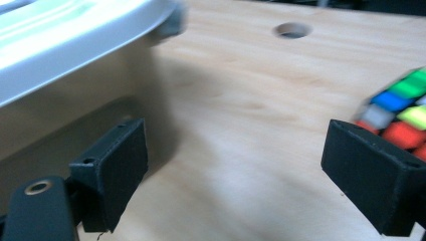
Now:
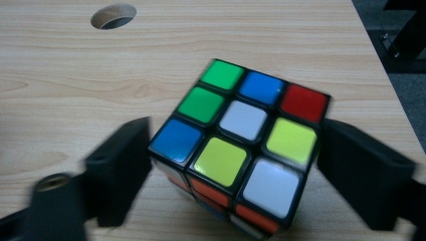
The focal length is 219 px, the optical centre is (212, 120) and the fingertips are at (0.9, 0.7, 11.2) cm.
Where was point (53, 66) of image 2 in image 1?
[250, 54]
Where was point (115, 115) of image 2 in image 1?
[295, 92]
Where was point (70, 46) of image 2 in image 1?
[261, 43]
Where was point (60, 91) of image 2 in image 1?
[256, 69]
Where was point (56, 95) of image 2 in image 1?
[254, 71]
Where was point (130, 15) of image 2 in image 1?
[302, 31]
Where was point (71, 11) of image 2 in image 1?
[261, 21]
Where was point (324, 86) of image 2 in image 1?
out of view
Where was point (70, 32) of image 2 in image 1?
[261, 35]
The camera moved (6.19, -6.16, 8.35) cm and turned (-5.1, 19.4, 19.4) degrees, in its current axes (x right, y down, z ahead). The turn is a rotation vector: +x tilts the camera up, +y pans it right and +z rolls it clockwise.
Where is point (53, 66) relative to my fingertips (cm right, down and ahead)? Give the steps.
In image 1: (250, 54)
Lens distortion: small
Without the rotation = (250, 54) rotated by (5.1, -19.4, -19.4) degrees = (148, 34)
Disparity in x = 148 - 53 = 95 px
Pixels from centre = 148 - 212 = -64 px
Depth = (focal length * move right - pixels from centre * move ahead) / disparity = (219 * 6.19 - (-64) * 8.35) / 95 = (1355.61 - (-534.4)) / 95 = 1890.01 / 95 = 19.9 cm
Right of the camera ~ -14.6 cm
Down from the camera ~ -4.9 cm
Offset = (right, down, depth) - fingertips = (-14.6, -4.9, 19.9) - (0.9, 0.7, 11.2) = (-15.5, -5.6, 8.7) cm
Would the fingertips close on that exact spot? no
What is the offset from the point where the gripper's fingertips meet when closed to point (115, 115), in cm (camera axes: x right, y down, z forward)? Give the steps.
In image 1: (295, 92)
Lens distortion: small
Without the rotation = (295, 92) rotated by (5.1, -19.4, -19.4) degrees = (203, 61)
Disparity in x = 203 - 115 = 88 px
Pixels from centre = 203 - 212 = -9 px
Depth = (focal length * move right - pixels from centre * move ahead) / disparity = (219 * 6.19 - (-9) * 8.35) / 88 = (1355.61 - (-75.15)) / 88 = 1430.76 / 88 = 16.3 cm
Right of the camera = (x - centre x) * depth / focal length = (115 - 212) * 16.3 / 219 = -7.2 cm
Down from the camera = (y - centre y) * depth / focal length = (115 - 120) * 16.3 / 219 = -0.4 cm
Offset = (right, down, depth) - fingertips = (-7.2, -0.4, 16.3) - (0.9, 0.7, 11.2) = (-8.1, -1.1, 5.1) cm
Would the fingertips close on that exact spot? no
